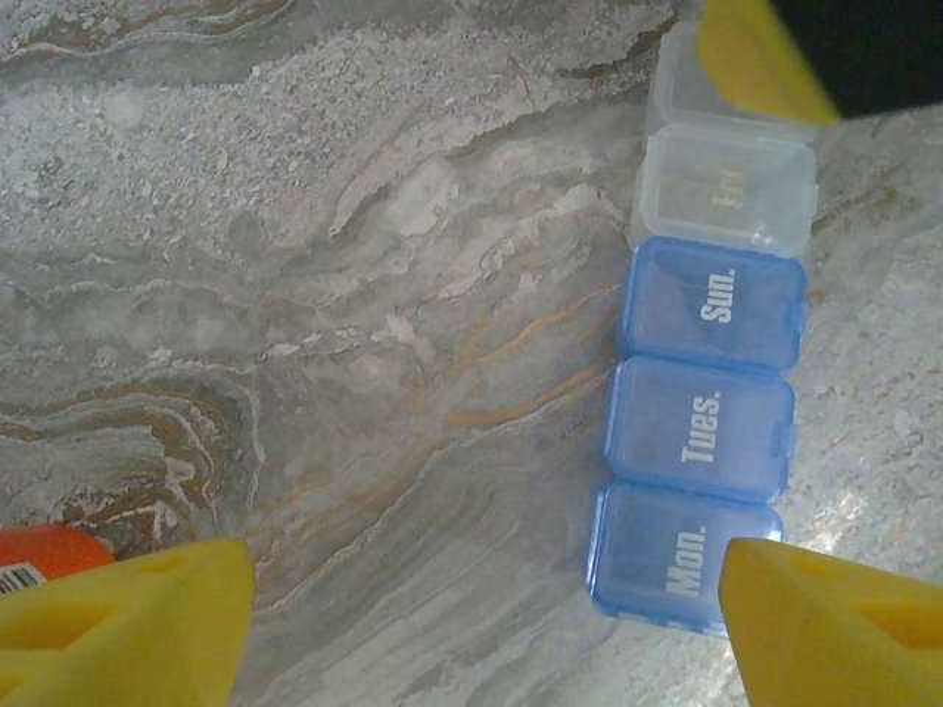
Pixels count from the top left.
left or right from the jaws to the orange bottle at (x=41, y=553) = Left.
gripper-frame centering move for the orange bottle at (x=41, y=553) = Left: 10 cm; down: 2 cm.
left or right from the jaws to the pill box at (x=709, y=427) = Right.
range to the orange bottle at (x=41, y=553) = 13 cm.
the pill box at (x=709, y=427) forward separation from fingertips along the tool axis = 4 cm.
